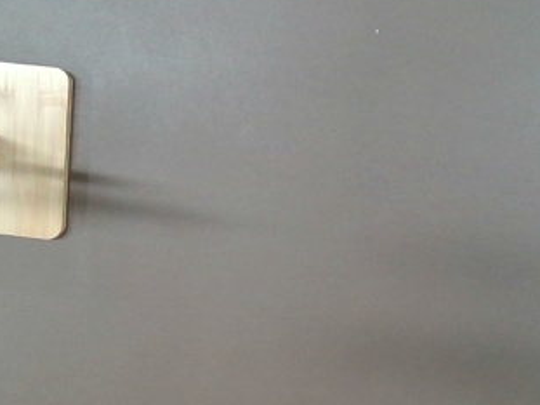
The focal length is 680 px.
So is the spot at <63, 221> further from the camera than 860 millimeters, would you say? Reply YES or NO.
NO
Tell me the distance from the camera to the spot at <122, 265>. Answer in mm. Leave out the unit.
654
Between the spot at <360, 150> and the spot at <205, 94>, how far is it (mm)? Leave out the unit.
152
Less than 400 millimeters from the camera: is that where the spot at <323, 181> is? Reply YES or NO.
NO
